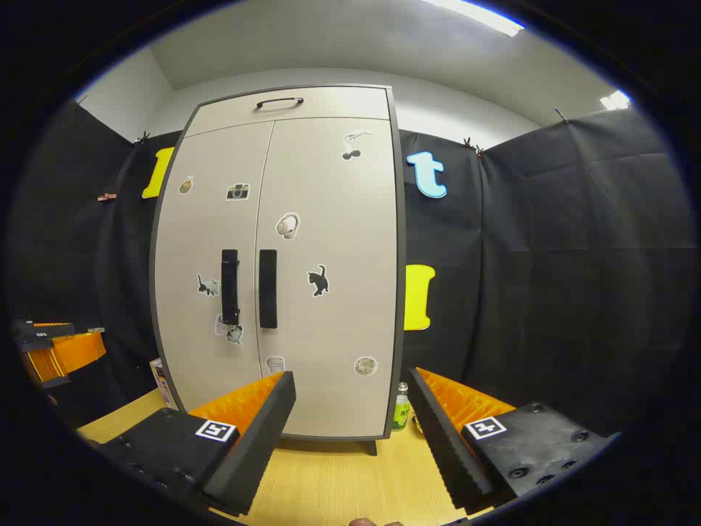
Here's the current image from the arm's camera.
Q1. depth from camera for the spot at pixel (351, 371)
Use mm. Answer in a sentence.
A1. The spot at pixel (351, 371) sits 395 mm from the camera.

Q2. How far from the camera would you say the stickered shoe cabinet @ (319, 218) is (mm)? Answer in a sentence.
A2. The range from the camera to the stickered shoe cabinet @ (319, 218) is 398 mm.

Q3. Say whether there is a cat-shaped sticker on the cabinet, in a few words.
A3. Yes, there is.

Q4. What's the camera's distance to the spot at pixel (169, 359) (mm)? Answer in a sentence.
A4. In camera coordinates, the spot at pixel (169, 359) has a depth of 375 mm.

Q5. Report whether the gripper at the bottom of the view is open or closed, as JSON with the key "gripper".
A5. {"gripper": "open"}

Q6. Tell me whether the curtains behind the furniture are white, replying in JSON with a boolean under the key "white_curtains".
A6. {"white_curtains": false}

